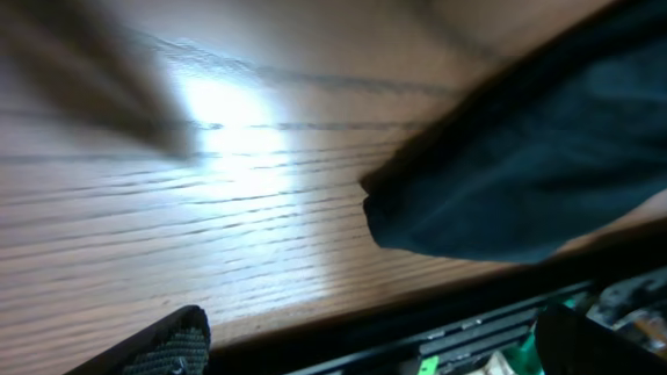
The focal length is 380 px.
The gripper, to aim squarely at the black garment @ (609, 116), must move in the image up.
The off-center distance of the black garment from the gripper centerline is eleven centimetres to the right.
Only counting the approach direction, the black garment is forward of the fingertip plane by ten centimetres.
